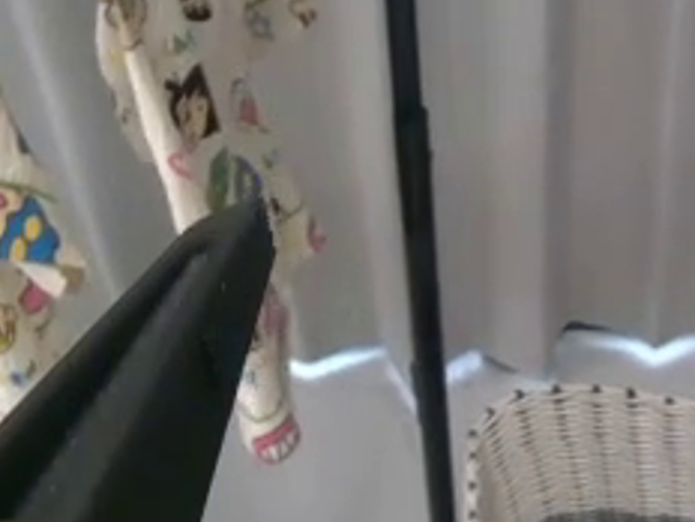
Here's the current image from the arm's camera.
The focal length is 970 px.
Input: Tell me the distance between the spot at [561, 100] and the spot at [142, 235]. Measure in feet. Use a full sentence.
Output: The direct distance between the spot at [561, 100] and the spot at [142, 235] works out to 2.1ft.
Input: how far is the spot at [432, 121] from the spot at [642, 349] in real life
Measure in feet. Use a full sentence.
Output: Taking depth into account, the spot at [642, 349] and the spot at [432, 121] are 1.7ft apart.
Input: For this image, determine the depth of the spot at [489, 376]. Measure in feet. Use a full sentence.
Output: Looking through the camera, the spot at [489, 376] is about 4.9ft away.
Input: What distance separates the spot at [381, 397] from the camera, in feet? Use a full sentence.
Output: The distance from the camera to the spot at [381, 397] is 4.9ft.
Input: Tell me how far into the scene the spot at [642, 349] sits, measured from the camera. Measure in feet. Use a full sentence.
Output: The z-distance from the camera to the spot at [642, 349] is 4.9ft.
